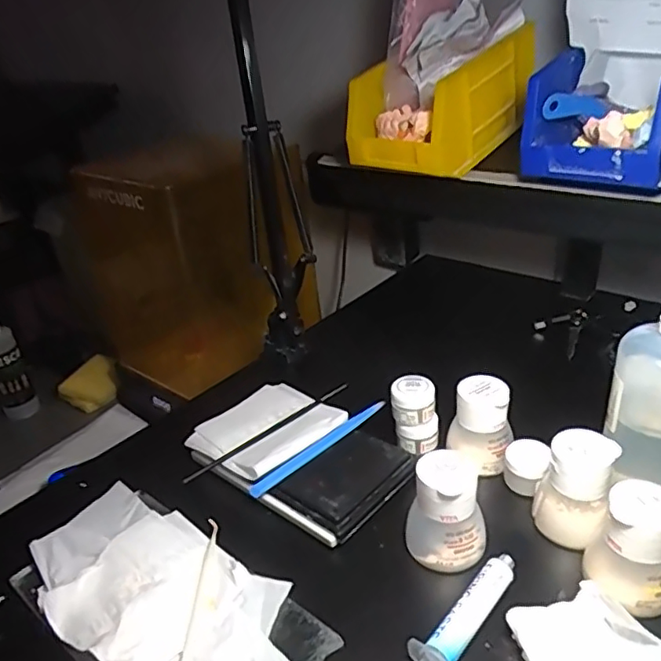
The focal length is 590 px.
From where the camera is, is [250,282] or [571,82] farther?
[250,282]

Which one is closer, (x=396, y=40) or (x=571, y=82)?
(x=571, y=82)

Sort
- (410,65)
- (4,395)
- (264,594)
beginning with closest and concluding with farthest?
1. (264,594)
2. (410,65)
3. (4,395)

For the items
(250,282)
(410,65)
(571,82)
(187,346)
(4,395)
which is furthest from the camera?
(4,395)

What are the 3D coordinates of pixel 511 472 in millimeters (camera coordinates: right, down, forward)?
(129, 101, 419)

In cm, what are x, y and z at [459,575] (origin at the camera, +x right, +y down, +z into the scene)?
(8.2, 15.4, 37.2)

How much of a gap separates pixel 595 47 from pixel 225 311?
0.493 m

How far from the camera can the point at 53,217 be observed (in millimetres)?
912

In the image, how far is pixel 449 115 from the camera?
465 mm

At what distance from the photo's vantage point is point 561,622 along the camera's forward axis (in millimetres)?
315

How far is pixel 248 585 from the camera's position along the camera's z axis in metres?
0.364

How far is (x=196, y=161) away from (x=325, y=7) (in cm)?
24.8

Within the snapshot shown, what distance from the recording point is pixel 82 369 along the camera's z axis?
92.9 centimetres

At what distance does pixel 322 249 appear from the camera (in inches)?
35.63

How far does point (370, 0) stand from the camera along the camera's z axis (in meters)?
0.759

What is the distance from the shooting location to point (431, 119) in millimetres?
483

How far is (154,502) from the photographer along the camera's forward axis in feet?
1.442

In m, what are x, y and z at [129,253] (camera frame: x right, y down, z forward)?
(-0.358, -0.137, 1.050)

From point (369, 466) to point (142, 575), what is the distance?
168 mm

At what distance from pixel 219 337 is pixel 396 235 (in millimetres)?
269

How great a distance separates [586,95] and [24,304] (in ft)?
3.273

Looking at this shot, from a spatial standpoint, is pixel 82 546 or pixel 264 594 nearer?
pixel 264 594

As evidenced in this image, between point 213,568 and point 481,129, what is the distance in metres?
0.415
